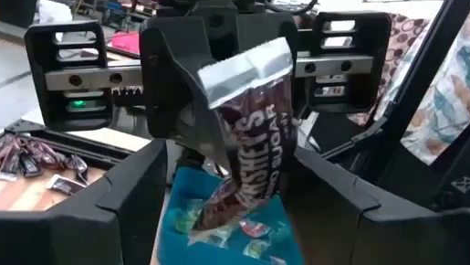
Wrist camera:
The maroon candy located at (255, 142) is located 3.3 cm from the end effector's fingertips.
